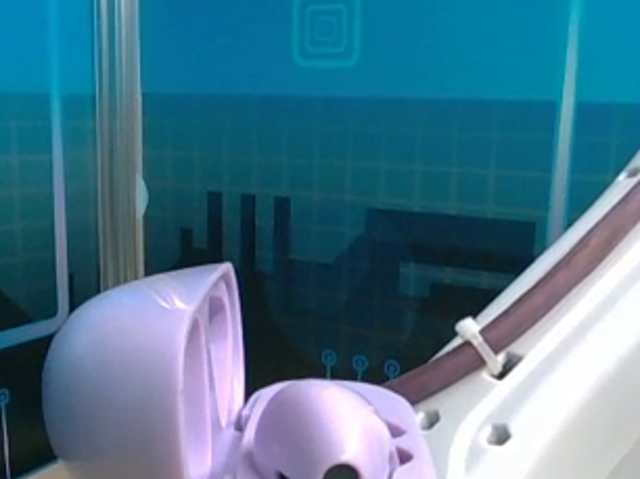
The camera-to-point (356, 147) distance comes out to 83.9 centimeters.
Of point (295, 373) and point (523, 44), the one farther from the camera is point (295, 373).
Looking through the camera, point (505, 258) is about 78.4 centimeters away.
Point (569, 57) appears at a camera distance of 73.5 centimeters.
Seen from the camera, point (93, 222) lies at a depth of 95.3 centimeters.
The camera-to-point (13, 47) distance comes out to 83.4 centimeters.
